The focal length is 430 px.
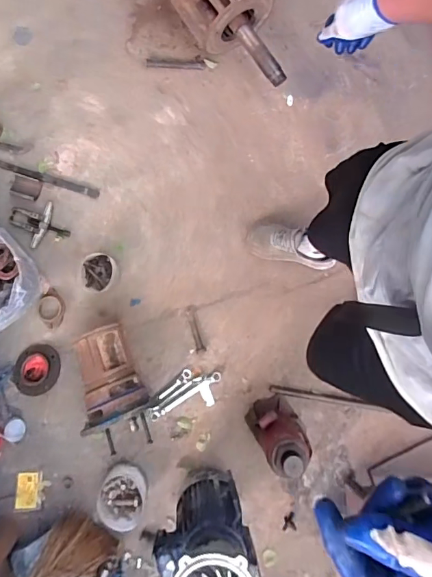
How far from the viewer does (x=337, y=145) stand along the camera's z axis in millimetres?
1571

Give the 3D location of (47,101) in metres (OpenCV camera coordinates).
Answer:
(-0.667, -0.737, 1.529)

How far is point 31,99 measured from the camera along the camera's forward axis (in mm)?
1528

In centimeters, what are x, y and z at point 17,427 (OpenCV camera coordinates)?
(-66.2, 43.4, 150.9)

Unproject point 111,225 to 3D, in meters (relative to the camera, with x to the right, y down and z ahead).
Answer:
(-0.380, -0.235, 1.518)

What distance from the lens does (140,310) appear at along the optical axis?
1508 mm

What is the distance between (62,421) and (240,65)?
4.733 ft

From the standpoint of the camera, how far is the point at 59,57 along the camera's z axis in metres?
1.55

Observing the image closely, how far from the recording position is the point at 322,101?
1.59 meters

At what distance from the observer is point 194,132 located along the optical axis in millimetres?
1544

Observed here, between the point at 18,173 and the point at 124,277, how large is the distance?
558mm

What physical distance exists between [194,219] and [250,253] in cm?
23.3

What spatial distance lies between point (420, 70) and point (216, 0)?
0.88 metres

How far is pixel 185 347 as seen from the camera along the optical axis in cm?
154.4

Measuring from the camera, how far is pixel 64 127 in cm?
152.1

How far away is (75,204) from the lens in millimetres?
1512

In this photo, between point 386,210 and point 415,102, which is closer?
point 386,210

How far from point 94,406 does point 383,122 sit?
1.40 metres

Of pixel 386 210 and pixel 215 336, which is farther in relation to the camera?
pixel 215 336

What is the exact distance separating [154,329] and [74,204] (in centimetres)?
53.1

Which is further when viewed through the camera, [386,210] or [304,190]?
[304,190]
